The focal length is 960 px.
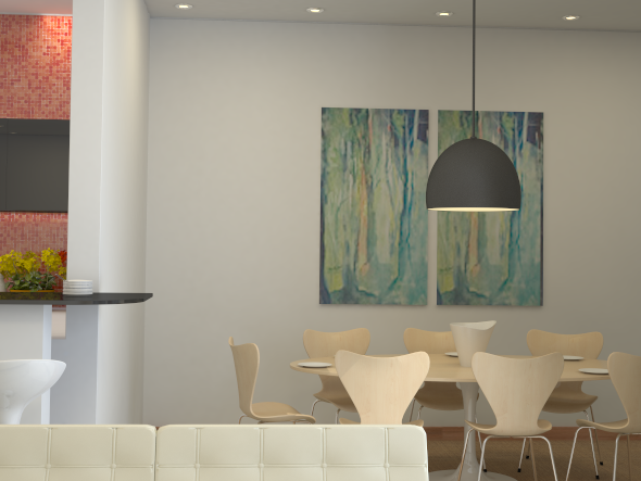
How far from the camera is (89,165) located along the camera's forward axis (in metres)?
4.75

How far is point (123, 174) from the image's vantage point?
569 cm

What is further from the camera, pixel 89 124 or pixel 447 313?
pixel 447 313

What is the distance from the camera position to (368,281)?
736cm

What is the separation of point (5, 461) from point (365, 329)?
13.7 ft

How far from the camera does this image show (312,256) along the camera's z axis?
734 centimetres

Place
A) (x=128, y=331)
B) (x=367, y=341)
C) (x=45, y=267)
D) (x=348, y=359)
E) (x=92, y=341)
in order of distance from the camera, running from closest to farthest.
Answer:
1. (x=92, y=341)
2. (x=348, y=359)
3. (x=128, y=331)
4. (x=367, y=341)
5. (x=45, y=267)

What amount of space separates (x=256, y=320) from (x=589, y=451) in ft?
8.59

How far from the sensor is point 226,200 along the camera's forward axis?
23.9 feet

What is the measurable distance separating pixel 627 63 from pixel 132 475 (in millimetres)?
6035

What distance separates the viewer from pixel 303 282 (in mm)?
7336

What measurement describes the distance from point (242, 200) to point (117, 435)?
4.63 meters

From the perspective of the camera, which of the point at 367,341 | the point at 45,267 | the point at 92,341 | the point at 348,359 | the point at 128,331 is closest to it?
the point at 92,341

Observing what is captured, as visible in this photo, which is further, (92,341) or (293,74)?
(293,74)

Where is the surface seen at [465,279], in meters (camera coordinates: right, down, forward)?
(1.11, 0.30, 7.43)

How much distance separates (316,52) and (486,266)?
210 centimetres

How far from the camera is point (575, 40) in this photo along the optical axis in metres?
7.54

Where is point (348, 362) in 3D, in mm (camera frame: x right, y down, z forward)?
(149, 655, 5207)

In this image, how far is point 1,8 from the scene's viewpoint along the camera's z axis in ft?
23.0

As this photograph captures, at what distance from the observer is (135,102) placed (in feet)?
20.6

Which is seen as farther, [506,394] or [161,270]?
[161,270]

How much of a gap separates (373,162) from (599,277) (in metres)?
1.98

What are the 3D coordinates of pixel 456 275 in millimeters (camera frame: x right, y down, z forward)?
(1046, 266, 7422)
